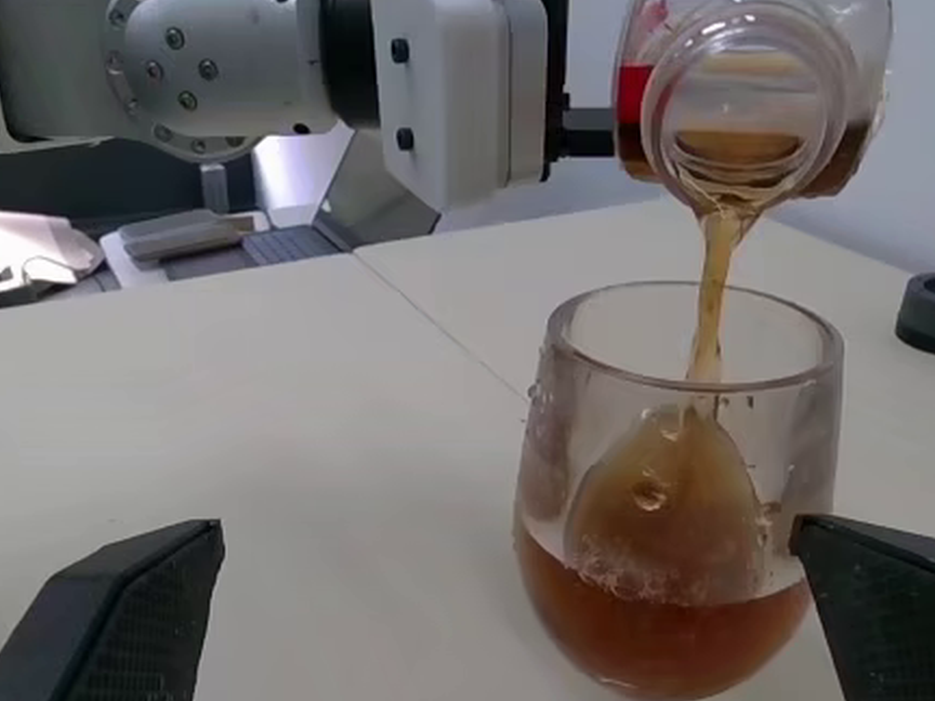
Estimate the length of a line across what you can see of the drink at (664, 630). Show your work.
Actual size ≈ 5.4 cm
Endpoints: (533, 607), (778, 651)
Apparent size = √((778 - 533)² + (651 - 607)²) = 249 px
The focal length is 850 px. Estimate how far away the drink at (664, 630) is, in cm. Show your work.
Distance = focal length × actual size / apparent size = 850 × 5.4 / 249 = 18.4 cm
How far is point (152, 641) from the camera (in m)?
0.079
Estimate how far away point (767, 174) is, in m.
0.168
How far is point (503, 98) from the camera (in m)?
0.189
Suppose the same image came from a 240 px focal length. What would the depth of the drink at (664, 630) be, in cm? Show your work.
Distance = focal length × actual size / apparent size = 240 × 5.4 / 249 = 5.2 cm
